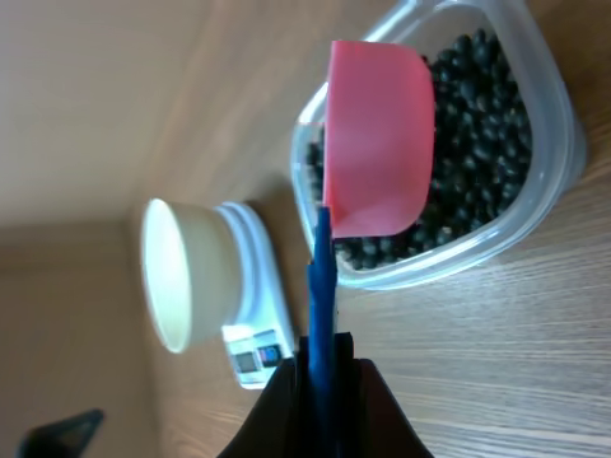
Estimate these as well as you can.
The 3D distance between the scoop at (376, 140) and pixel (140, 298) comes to 110.6 cm.
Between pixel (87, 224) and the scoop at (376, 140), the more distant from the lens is pixel (87, 224).
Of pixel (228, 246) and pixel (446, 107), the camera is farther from pixel (228, 246).
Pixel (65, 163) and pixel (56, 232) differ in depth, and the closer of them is pixel (65, 163).
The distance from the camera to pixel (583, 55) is 18.4 cm.
